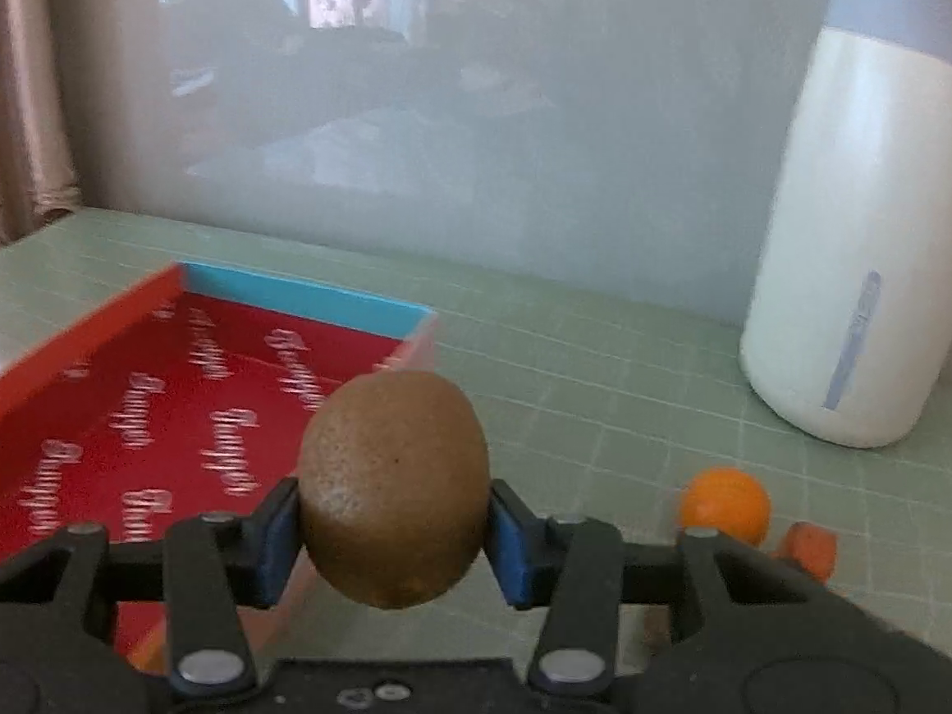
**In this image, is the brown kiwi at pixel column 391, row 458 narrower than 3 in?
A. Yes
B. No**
A

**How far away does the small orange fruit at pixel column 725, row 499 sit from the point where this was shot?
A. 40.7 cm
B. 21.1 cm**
B

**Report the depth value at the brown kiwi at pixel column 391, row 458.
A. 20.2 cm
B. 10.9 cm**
B

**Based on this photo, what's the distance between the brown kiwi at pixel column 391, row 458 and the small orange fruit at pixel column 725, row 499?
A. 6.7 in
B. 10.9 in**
A

